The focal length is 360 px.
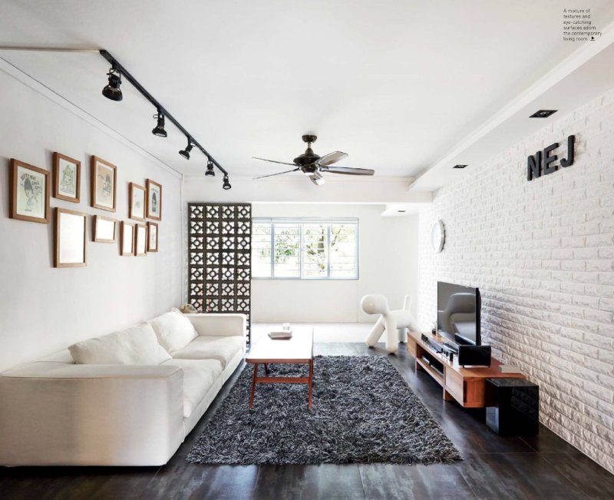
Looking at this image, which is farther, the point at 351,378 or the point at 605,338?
the point at 351,378

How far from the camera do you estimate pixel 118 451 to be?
2227 millimetres

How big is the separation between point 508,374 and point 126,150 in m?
4.13

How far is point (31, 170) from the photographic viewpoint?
2.42 m

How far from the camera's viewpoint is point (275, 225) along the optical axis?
297 inches

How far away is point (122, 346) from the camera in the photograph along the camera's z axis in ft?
9.52

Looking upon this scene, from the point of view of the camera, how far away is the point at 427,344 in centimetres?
400

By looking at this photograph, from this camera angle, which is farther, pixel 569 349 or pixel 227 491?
pixel 569 349

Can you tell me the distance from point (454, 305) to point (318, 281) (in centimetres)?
385

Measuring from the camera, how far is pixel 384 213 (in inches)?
273

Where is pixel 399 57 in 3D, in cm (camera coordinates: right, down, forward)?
(54, -113, 210)

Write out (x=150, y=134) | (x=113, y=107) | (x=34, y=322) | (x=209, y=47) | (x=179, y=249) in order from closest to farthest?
1. (x=209, y=47)
2. (x=34, y=322)
3. (x=113, y=107)
4. (x=150, y=134)
5. (x=179, y=249)

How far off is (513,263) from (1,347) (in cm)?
395

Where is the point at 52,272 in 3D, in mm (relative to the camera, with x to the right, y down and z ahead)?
(-1871, 164, 2635)

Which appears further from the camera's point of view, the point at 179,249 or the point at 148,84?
the point at 179,249

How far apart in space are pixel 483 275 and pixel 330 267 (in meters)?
3.97

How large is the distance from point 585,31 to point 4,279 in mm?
3558

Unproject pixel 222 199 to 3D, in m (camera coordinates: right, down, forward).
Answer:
(-1.27, -0.76, 5.37)

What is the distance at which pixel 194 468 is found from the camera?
7.45 feet

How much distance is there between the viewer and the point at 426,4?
1.66m

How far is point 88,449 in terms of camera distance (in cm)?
222

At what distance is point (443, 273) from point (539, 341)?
2176mm

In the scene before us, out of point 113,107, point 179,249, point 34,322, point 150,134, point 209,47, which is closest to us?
point 209,47
